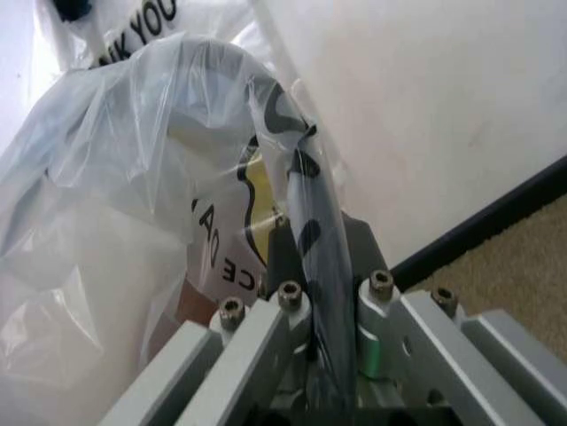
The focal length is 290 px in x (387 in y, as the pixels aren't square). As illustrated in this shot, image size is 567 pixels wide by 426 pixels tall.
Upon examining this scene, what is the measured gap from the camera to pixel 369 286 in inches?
3.66

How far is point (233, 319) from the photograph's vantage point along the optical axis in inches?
3.30

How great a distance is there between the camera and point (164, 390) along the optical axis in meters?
0.062

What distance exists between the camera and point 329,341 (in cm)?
9.1

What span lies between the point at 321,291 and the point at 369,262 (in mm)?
22

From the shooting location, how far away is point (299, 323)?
8.5 centimetres

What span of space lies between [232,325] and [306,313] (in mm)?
22

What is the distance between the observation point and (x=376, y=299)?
3.54 inches

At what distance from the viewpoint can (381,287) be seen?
0.089 m

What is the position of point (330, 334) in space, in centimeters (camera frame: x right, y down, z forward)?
(1.6, 2.9, 9.1)

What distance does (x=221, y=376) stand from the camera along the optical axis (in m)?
0.063

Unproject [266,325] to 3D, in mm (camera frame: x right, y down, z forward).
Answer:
(-4, 22, 74)
